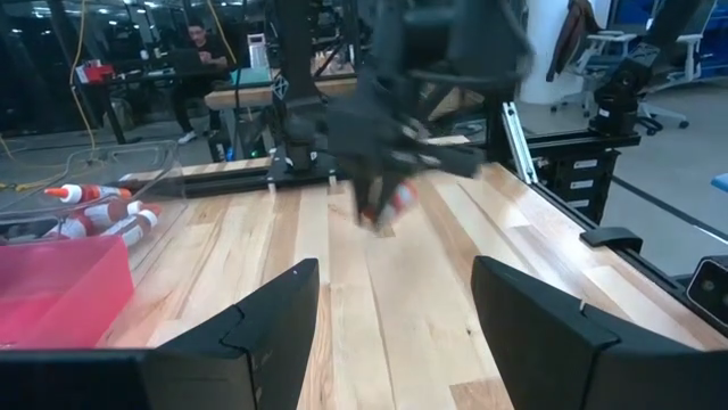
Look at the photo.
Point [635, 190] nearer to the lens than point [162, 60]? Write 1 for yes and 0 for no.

1

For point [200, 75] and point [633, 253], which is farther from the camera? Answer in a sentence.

Ranking point [200, 75] and point [633, 253] by depth, the farther comes out as point [200, 75].

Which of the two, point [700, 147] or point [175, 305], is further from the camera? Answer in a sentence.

In this photo, of point [700, 147] and point [175, 305], the more distant one is point [700, 147].

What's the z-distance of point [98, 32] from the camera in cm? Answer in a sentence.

Looking through the camera, point [98, 32] is about 371 cm away.

